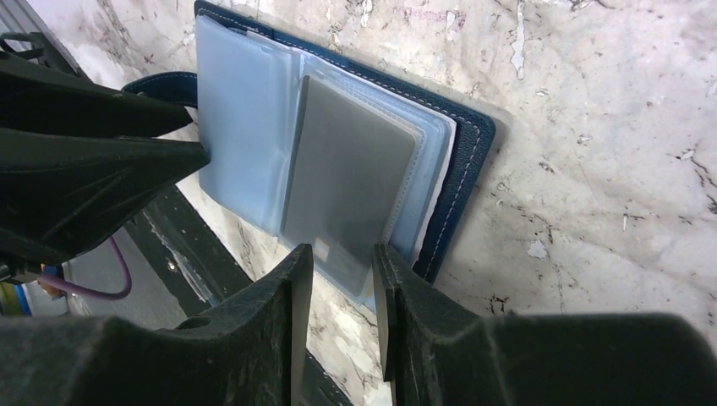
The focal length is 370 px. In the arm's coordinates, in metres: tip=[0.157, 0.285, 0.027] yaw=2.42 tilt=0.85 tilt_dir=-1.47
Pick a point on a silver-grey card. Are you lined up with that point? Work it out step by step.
Silver-grey card: pixel (351, 182)
Going straight down, the gripper lands at: (359, 242)
Error right in the image ≈ -0.003 m
Error up in the image ≈ 0.026 m
Image right, in the arm's axes = (cos(yaw), sin(yaw)) = (cos(2.42), sin(2.42)) = (-0.751, 0.661)
Image up, in the arm's axes = (-sin(yaw), cos(yaw)) = (-0.661, -0.751)
Move = error right × image right + error up × image up = -0.003 × (-0.751, 0.661) + 0.026 × (-0.661, -0.751) = (-0.015, -0.022) m
Target = tip + move = (0.157, 0.285) + (-0.015, -0.022) = (0.142, 0.263) m
Length of the move = √((-0.015)² + (-0.022)²) = 0.027 m
Lined up (within 0.02 m)? 0.027 ≥ 0.02, so no
